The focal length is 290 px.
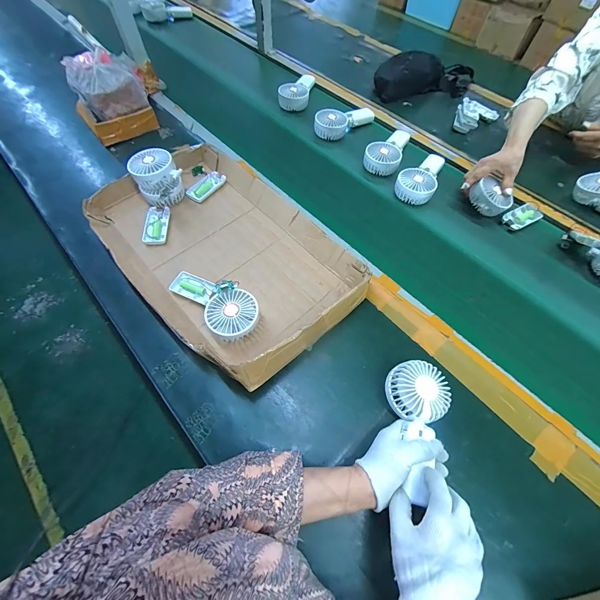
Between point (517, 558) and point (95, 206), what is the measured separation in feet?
2.971

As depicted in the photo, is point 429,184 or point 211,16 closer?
point 429,184

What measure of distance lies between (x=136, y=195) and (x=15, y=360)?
94.5 cm

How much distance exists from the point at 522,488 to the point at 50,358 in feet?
4.868

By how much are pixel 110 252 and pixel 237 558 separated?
521 mm

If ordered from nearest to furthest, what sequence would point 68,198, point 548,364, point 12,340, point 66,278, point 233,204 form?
point 548,364, point 233,204, point 68,198, point 12,340, point 66,278

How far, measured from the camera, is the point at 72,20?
1.089 metres

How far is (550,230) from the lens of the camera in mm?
631

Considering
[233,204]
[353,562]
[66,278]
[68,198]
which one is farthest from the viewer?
[66,278]

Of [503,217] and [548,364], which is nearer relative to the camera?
[548,364]

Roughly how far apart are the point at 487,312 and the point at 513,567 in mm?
379

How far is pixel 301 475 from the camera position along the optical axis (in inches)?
14.09

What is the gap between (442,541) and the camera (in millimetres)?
303

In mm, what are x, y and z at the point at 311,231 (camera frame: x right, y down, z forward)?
(23, -138, 583)

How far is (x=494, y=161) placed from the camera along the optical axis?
62.4 cm

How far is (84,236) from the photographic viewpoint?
23.72 inches

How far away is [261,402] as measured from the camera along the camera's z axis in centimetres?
45.5

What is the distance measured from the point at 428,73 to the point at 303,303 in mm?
845

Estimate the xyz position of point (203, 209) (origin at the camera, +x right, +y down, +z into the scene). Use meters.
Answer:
(-0.217, -0.204, 0.648)

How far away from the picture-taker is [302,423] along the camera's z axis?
44.1 centimetres

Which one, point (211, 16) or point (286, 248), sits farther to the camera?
point (211, 16)

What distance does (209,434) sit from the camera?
0.431 metres

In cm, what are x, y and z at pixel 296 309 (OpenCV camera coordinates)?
(-0.6, 1.7, 52.9)
